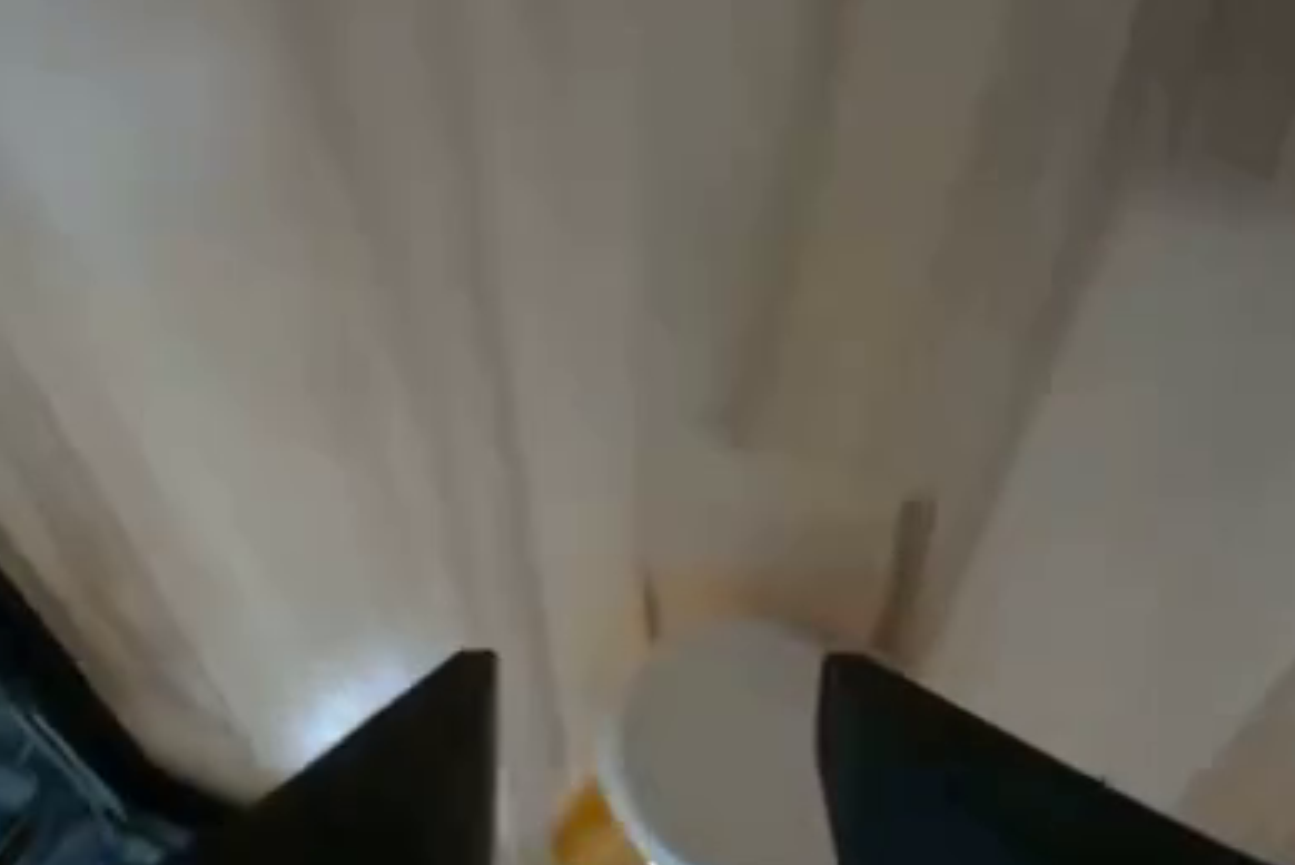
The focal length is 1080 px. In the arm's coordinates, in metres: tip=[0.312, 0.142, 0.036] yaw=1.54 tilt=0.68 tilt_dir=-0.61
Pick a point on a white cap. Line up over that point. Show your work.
White cap: pixel (695, 789)
Where the gripper would land: (814, 398)
Offset right in the image ≈ 0.001 m
Offset up in the image ≈ -0.048 m
Image right, in the arm's axes = (cos(yaw), sin(yaw)) = (cos(1.54), sin(1.54)) = (0.031, 1.000)
Image up, in the arm's axes = (-sin(yaw), cos(yaw)) = (-1.000, 0.031)
Move = offset right × image right + offset up × image up = 0.001 × (0.031, 1.000) + (-0.048) × (-1.000, 0.031) = (0.048, 0.000) m
New position = tip + move = (0.312, 0.142) + (0.048, 0.000) = (0.360, 0.142) m
Distance to move = √(0.048² + 0.000²) = 0.048 m
Lined up before moving (within 0.02 m)? 0.048 ≥ 0.02, so no
